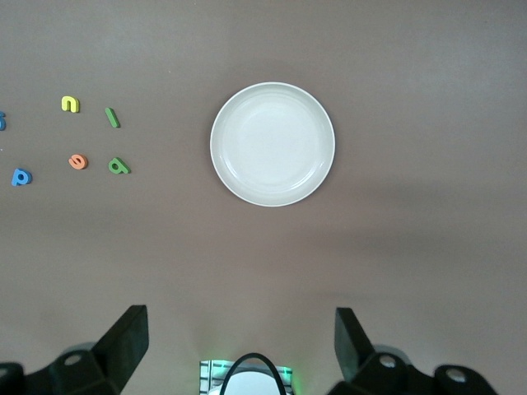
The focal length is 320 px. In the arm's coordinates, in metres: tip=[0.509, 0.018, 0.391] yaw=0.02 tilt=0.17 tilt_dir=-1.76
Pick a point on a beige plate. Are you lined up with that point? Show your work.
Beige plate: pixel (272, 144)
Going straight down, the gripper lands at: (264, 170)
Gap right in the picture ≈ 0.014 m
Gap up in the picture ≈ 0.044 m
Picture right, in the arm's axes = (cos(yaw), sin(yaw)) = (cos(0.02), sin(0.02)) = (1.000, 0.020)
Picture up, in the arm's axes = (-sin(yaw), cos(yaw)) = (-0.020, 1.000)
Move = gap right · picture right + gap up · picture up = 0.014 · (1.000, 0.020) + 0.044 · (-0.020, 1.000) = (0.013, 0.044) m
New position = tip + move = (0.509, 0.018) + (0.013, 0.044) = (0.522, 0.062) m
Distance to move = √(0.013² + 0.044²) = 0.046 m
Lined up (within 0.02 m)? 0.046 ≥ 0.02, so no
